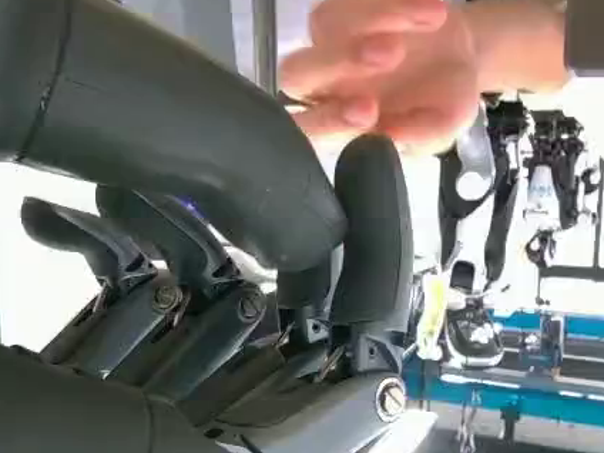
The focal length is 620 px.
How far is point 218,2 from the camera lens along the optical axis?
4.678 ft

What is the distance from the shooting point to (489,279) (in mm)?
1898

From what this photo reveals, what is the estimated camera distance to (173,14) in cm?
135.8

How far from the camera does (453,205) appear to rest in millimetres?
1864

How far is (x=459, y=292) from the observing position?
1.99m

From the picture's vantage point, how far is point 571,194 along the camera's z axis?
3.93 metres
